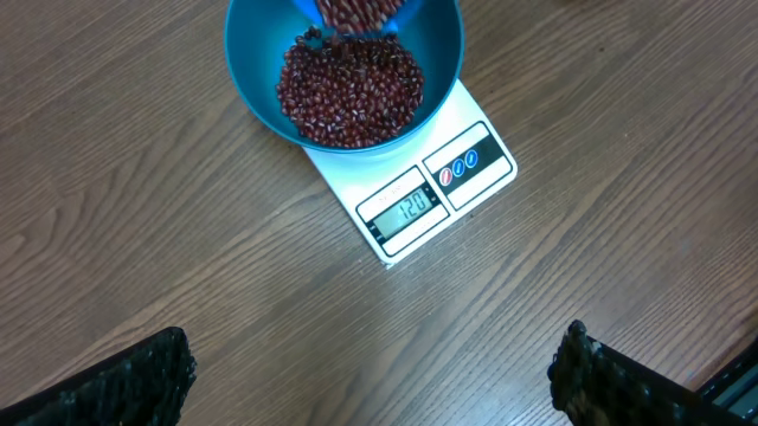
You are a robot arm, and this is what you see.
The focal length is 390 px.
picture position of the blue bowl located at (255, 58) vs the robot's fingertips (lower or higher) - Higher.
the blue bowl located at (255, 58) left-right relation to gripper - Left.
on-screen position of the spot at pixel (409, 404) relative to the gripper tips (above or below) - Below.
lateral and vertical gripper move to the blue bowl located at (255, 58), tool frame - Left: 9.8 centimeters; up: 5.0 centimeters.
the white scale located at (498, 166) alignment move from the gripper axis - Right: 10.8 centimeters; down: 4.4 centimeters.
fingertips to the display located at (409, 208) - 25.5 centimeters.
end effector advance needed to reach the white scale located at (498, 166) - 26.6 centimeters.
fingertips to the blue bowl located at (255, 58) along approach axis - 25.1 centimeters.
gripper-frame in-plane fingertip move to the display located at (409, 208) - Right: 2.6 centimeters; down: 7.6 centimeters.
